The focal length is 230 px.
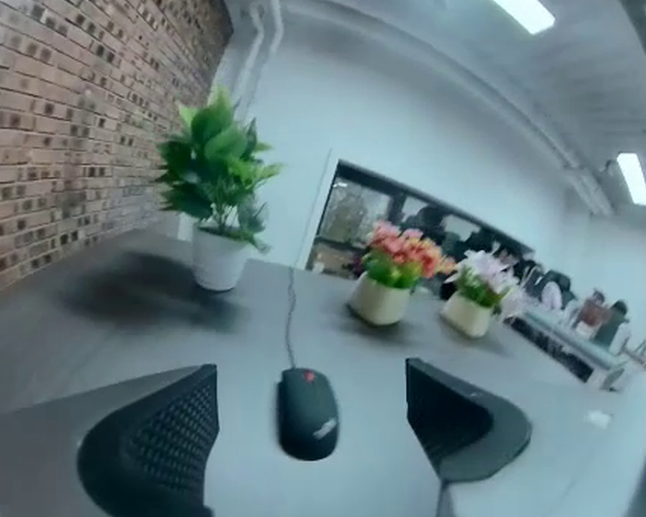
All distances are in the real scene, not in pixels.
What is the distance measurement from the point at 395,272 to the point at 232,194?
0.32 metres

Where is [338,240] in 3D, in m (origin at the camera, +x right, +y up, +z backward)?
(0.180, 0.205, -2.559)

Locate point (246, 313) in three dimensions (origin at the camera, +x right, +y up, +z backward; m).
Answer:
(-0.128, -0.092, -0.367)

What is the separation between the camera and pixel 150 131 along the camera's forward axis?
3.779ft

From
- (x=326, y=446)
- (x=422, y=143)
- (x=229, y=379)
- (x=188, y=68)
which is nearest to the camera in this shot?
(x=326, y=446)

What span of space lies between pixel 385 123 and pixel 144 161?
2.18 meters

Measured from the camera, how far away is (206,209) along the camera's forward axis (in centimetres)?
33.4

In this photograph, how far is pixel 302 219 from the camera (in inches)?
89.46

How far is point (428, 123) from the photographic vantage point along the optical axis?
219.5 cm

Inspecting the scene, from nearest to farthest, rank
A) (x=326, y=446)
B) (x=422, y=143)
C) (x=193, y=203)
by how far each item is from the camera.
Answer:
(x=326, y=446)
(x=193, y=203)
(x=422, y=143)

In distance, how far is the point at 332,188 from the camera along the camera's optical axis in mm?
2341

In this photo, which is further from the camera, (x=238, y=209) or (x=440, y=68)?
(x=440, y=68)

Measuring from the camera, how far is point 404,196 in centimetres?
253.9

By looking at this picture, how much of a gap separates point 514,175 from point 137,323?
12.997 ft

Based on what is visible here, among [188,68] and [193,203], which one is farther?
[188,68]

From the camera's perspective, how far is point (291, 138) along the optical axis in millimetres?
2012

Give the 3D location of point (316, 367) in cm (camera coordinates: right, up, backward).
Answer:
(-0.9, -15.1, -29.9)

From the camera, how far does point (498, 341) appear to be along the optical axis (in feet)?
1.92

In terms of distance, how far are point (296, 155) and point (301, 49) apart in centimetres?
108.0

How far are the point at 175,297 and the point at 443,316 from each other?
0.66 m

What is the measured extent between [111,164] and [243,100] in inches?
48.96

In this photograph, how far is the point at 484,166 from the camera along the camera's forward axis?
245.5 cm
